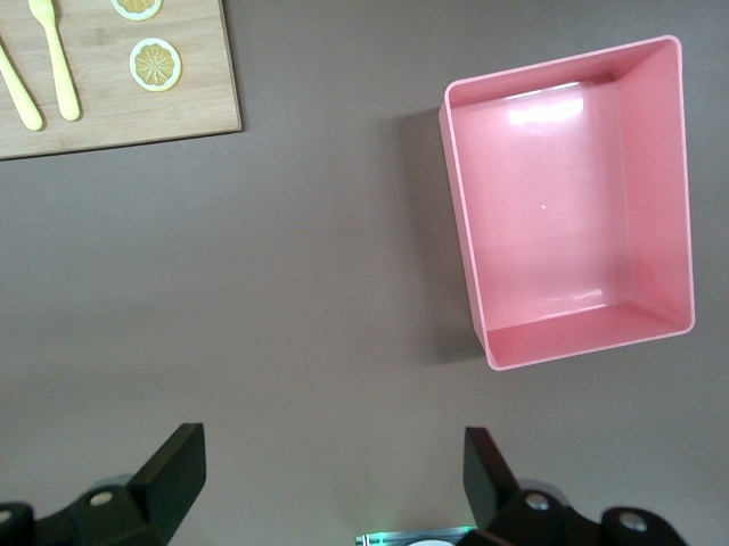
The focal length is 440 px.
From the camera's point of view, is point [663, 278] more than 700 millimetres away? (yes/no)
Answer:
No
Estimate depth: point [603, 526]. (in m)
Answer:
0.097 metres
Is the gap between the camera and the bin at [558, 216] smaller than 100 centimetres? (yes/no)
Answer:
Yes
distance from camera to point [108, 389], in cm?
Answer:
61.0 centimetres
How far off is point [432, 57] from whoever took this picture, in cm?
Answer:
53.2 centimetres
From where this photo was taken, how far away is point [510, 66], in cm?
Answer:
53.5 centimetres
